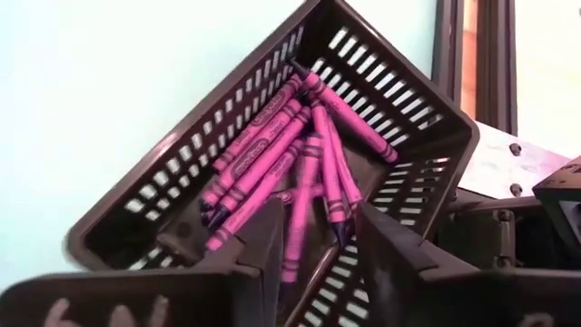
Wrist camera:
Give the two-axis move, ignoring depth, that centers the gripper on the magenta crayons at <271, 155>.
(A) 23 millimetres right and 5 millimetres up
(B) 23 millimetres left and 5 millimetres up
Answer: B
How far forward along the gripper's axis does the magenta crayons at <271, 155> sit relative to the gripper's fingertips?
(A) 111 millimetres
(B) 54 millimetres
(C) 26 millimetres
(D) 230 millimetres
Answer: B
